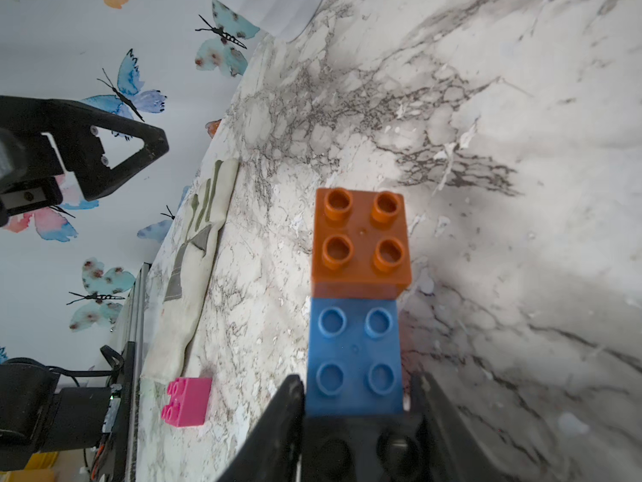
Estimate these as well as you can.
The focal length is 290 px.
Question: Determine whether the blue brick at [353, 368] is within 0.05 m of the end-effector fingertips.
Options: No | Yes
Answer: Yes

